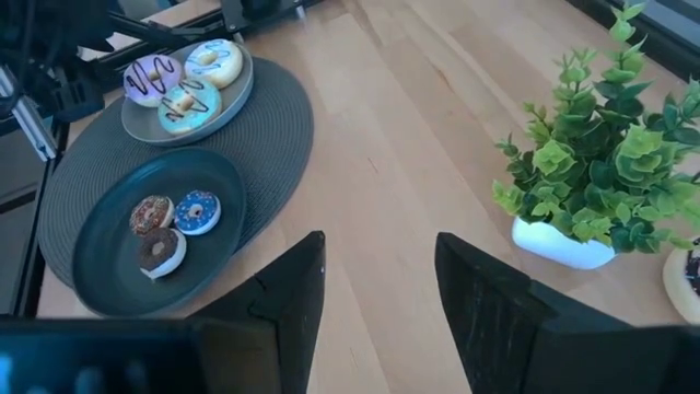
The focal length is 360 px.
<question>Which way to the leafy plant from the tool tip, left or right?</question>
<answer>Right.</answer>
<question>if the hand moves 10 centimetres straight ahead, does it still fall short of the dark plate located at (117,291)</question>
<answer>Yes.</answer>
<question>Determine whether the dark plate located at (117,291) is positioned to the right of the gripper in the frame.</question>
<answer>No.</answer>
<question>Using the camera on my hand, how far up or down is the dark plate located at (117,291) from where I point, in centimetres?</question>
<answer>15.4 centimetres down.</answer>
